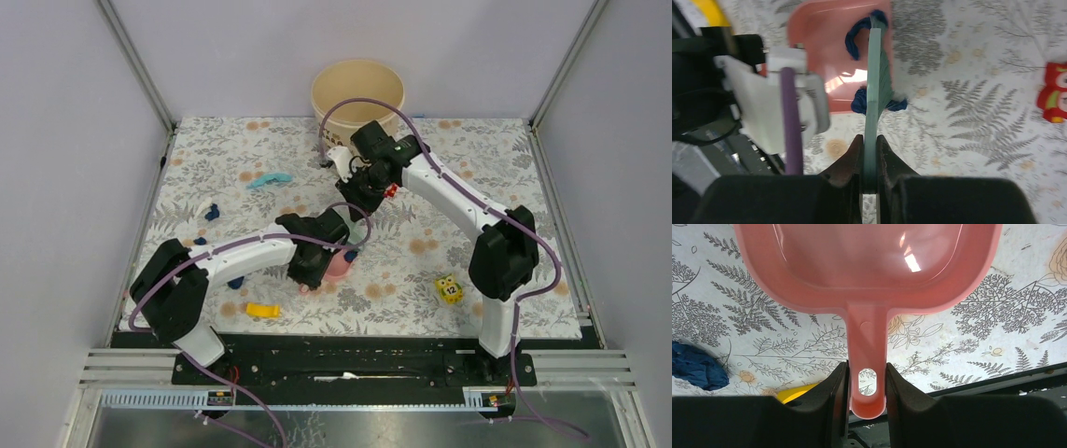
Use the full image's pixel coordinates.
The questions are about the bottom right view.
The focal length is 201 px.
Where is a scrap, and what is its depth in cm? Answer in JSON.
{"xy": [695, 371], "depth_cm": 20.2}
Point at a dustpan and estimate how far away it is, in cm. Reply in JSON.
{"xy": [872, 280], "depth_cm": 14.8}
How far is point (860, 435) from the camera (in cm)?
29.9
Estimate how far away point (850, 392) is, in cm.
13.7
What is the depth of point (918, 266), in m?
0.141
